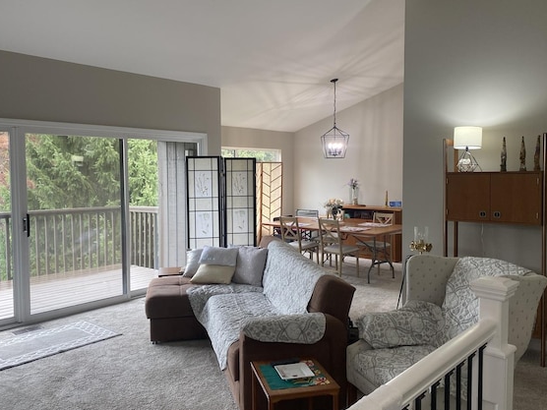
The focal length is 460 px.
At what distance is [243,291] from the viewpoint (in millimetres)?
4121

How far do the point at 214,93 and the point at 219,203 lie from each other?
149 centimetres

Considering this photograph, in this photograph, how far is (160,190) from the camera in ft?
18.5

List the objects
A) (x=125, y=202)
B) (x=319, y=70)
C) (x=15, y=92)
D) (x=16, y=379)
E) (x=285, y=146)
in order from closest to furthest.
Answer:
1. (x=16, y=379)
2. (x=15, y=92)
3. (x=125, y=202)
4. (x=319, y=70)
5. (x=285, y=146)

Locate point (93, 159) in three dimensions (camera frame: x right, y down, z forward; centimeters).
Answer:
(-194, -49, 497)

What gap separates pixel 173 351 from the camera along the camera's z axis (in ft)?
12.5

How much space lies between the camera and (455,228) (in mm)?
4219

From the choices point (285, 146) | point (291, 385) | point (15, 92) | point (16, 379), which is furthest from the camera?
point (285, 146)

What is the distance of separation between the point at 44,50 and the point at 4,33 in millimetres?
413

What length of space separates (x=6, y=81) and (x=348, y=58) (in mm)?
3935

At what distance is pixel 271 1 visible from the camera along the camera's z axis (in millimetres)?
4139

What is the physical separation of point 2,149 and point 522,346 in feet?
14.8

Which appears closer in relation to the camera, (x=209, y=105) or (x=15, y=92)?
(x=15, y=92)

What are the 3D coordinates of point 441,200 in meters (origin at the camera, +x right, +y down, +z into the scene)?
(1.58, -0.05, 4.34)

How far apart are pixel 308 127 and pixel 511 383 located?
7.76 meters

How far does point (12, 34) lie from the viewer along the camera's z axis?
3.91 metres

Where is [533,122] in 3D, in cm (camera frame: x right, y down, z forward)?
(213, -68, 379)

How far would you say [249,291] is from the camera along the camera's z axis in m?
4.14

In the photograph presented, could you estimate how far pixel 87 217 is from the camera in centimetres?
498

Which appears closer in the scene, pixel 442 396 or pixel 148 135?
pixel 442 396

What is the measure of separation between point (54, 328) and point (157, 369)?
1483mm

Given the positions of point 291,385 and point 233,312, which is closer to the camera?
point 291,385

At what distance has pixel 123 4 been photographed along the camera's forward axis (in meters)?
3.79
